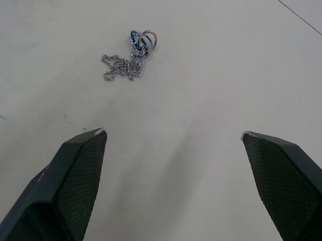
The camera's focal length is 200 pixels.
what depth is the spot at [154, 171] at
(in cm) 14.6 cm.
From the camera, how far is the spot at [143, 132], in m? 0.153 m.
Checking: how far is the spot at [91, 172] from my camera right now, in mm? 79 mm.
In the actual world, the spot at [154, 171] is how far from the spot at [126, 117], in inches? 1.8 in.
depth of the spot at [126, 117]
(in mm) 153 mm.
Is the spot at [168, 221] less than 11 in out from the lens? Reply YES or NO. YES.
